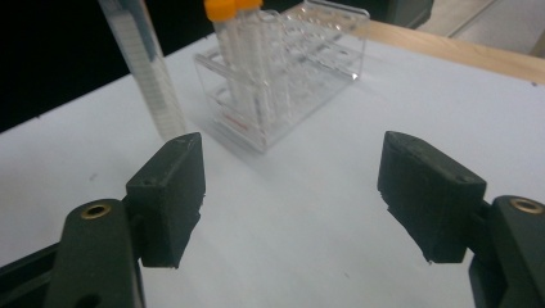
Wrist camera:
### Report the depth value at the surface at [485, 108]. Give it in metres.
0.265 m

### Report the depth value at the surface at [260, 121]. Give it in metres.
0.230 m

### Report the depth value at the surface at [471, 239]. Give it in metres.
0.073 m

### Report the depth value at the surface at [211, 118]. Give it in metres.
0.298 m

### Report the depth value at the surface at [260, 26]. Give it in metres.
0.209 m

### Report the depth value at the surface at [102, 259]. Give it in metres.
0.054 m

